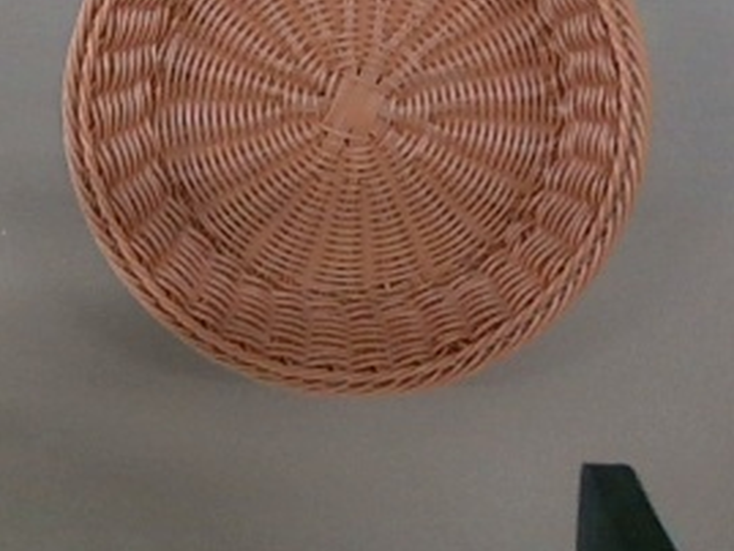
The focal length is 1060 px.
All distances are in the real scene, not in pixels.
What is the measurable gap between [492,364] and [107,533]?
10.11 inches

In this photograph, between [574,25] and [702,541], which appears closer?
[574,25]

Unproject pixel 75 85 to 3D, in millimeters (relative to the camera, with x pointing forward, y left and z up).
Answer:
(513, 144, 94)

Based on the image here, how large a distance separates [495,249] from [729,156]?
0.142 metres

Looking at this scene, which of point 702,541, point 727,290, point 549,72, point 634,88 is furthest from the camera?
point 702,541

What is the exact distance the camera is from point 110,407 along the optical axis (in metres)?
0.623

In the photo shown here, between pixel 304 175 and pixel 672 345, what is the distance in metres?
0.234

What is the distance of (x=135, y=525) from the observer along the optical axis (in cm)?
64.5

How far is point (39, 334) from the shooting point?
61.0 cm

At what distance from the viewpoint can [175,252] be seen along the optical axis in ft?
1.862

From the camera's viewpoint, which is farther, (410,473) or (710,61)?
(410,473)

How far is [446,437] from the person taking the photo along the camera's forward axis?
0.632 m

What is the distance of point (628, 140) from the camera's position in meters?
0.527

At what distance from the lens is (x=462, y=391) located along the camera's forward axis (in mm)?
624

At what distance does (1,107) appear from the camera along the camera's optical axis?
0.573m

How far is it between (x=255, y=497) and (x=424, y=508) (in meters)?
0.100

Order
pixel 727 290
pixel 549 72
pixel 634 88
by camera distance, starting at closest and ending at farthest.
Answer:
pixel 634 88, pixel 549 72, pixel 727 290

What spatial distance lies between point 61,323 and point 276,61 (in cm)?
19.7

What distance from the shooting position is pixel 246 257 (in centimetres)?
58.4

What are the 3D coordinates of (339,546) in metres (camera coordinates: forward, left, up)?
(0.651, 0.017, -0.158)

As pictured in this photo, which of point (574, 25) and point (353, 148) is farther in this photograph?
point (353, 148)

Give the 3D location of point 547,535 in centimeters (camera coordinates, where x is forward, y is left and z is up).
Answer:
(65.1, -10.6, -15.2)

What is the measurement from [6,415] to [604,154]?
0.369 meters
